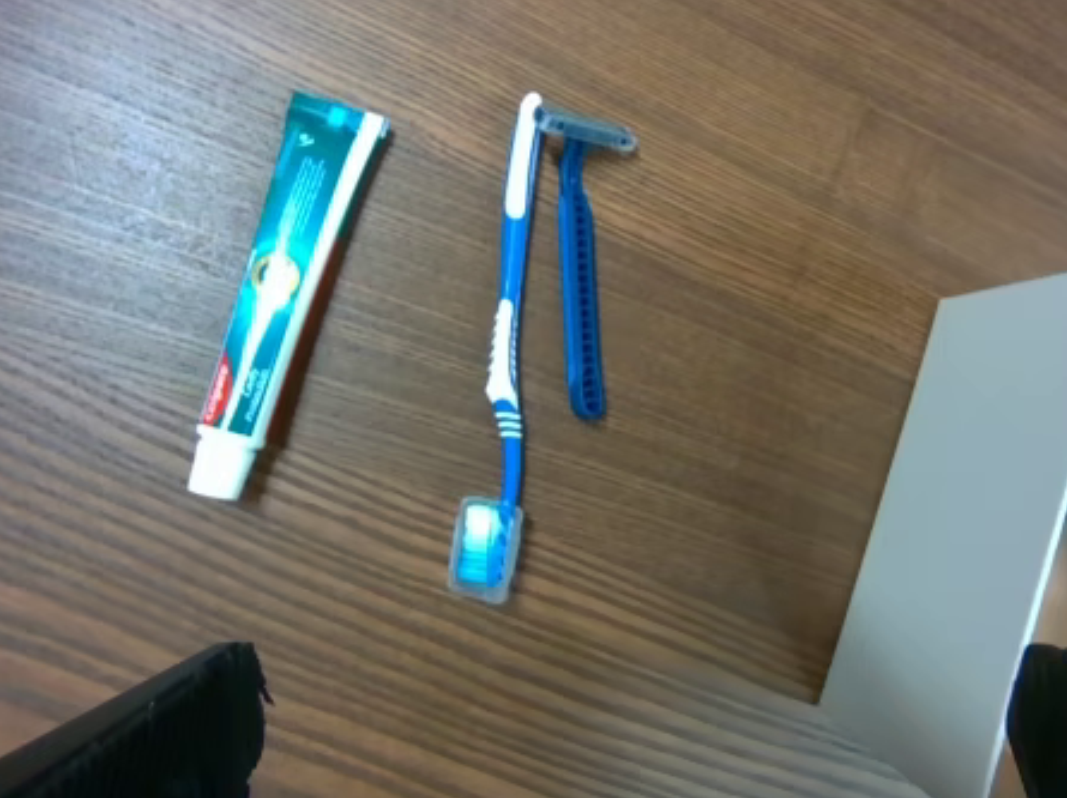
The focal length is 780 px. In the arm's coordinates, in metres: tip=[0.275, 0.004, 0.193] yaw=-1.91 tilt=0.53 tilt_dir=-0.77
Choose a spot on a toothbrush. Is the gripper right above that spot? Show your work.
Toothbrush: pixel (487, 533)
Where the gripper would land: (511, 510)
Gap right in the picture ≈ -0.008 m
Gap up in the picture ≈ -0.008 m
Picture right, in the arm's axes = (cos(yaw), sin(yaw)) = (cos(-1.91), sin(-1.91)) = (-0.333, -0.943)
Picture up, in the arm's axes = (-sin(yaw), cos(yaw)) = (0.943, -0.333)
Move = gap right × picture right + gap up × picture up = -0.008 × (-0.333, -0.943) + (-0.008) × (0.943, -0.333) = (-0.005, 0.010) m
Goal = tip + move = (0.275, 0.004) + (-0.005, 0.010) = (0.270, 0.014) m
Distance to move = √((-0.005)² + 0.010²) = 0.011 m
Lined up (within 0.02 m)? 0.011 < 0.02, so yes
